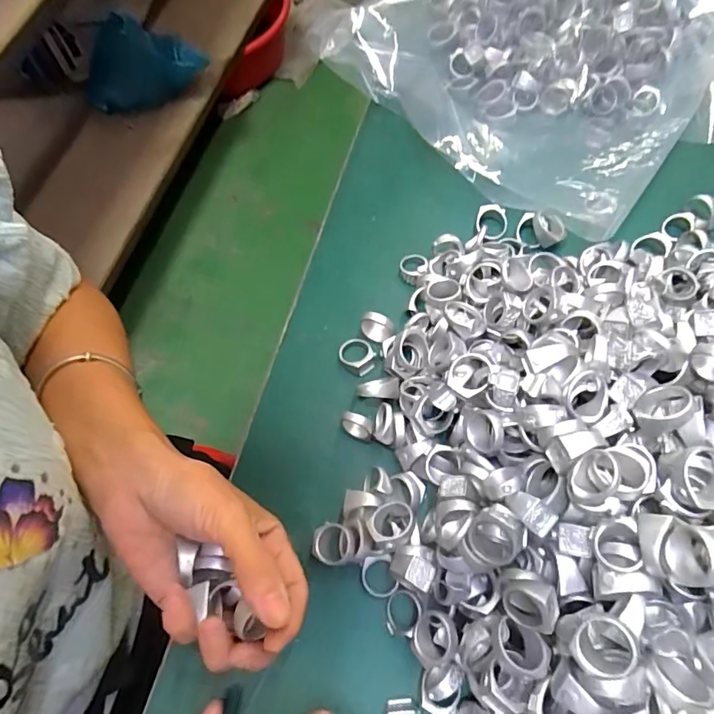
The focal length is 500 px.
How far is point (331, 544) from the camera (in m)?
0.282
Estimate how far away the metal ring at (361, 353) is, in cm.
33.8
